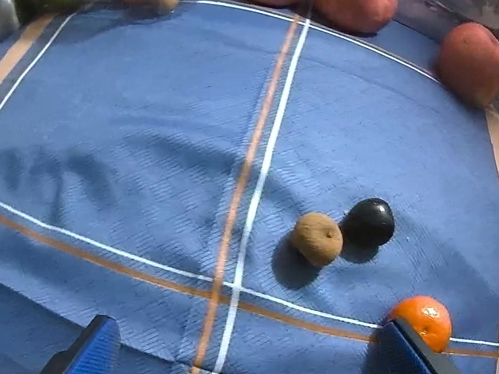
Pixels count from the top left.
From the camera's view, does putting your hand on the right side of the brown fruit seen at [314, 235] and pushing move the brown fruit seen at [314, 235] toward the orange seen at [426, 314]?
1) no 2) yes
1
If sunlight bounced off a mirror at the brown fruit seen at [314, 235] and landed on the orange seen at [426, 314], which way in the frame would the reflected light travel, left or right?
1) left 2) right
2
